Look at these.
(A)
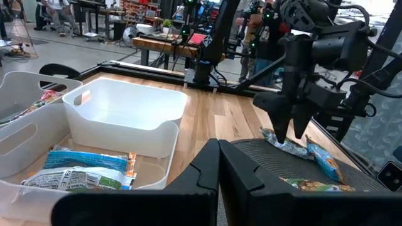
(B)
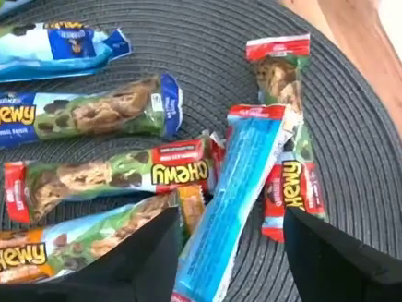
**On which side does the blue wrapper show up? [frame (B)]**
left

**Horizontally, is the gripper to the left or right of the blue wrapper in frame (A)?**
left

